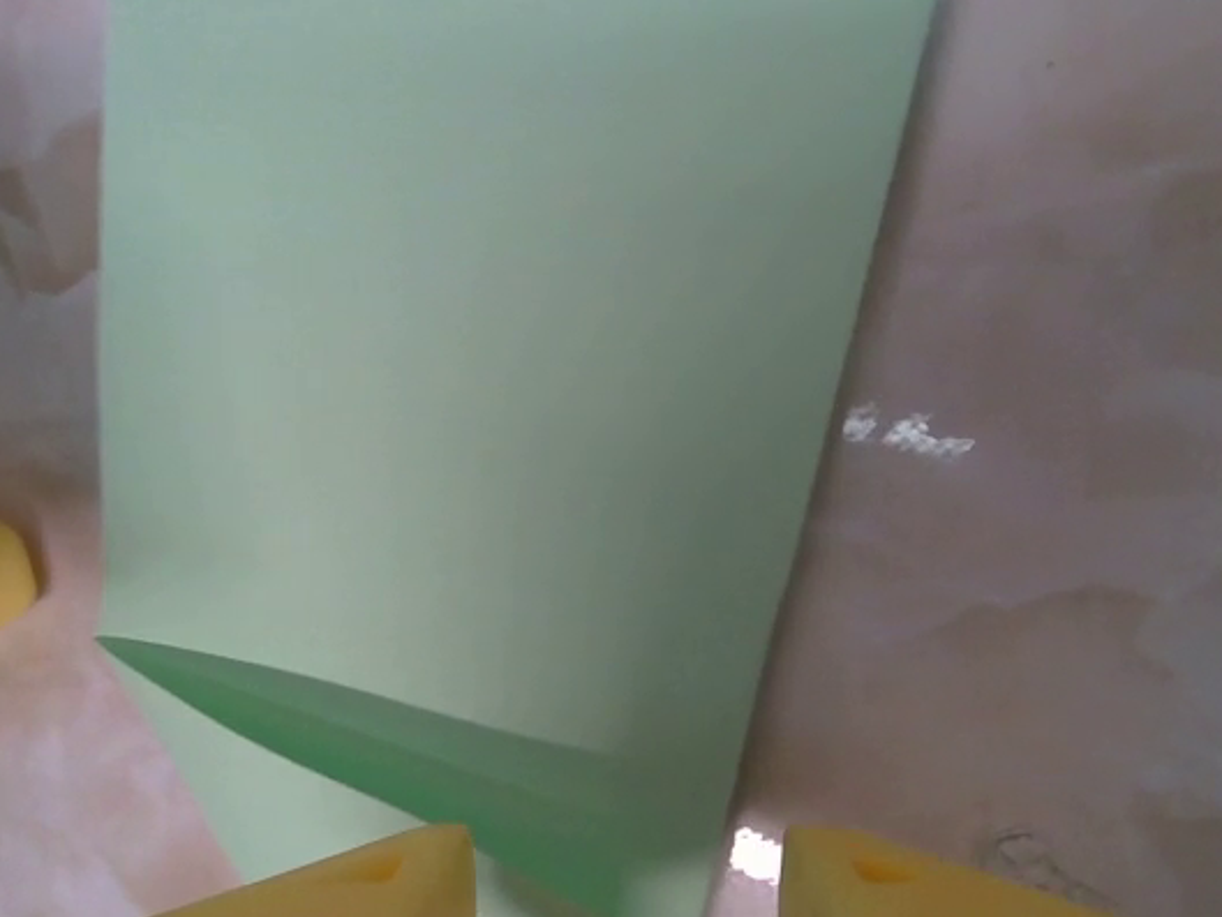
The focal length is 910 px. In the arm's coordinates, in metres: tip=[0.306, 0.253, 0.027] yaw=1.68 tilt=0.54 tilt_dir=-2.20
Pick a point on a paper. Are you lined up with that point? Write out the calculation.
Paper: at (488, 250)
Going straight down, the gripper lands at: (691, 802)
Gap right in the image ≈ -0.025 m
Gap up in the image ≈ 0.067 m
Image right, in the arm's axes = (cos(yaw), sin(yaw)) = (cos(1.68), sin(1.68)) = (-0.109, 0.994)
Image up, in the arm's axes = (-sin(yaw), cos(yaw)) = (-0.994, -0.109)
Move = gap right × image right + gap up × image up = -0.025 × (-0.109, 0.994) + 0.067 × (-0.994, -0.109) = (-0.064, -0.032) m
New position = tip + move = (0.306, 0.253) + (-0.064, -0.032) = (0.242, 0.221) m
Length of the move = √((-0.064)² + (-0.032)²) = 0.072 m
Lined up (within 0.02 m)? 0.072 ≥ 0.02, so no
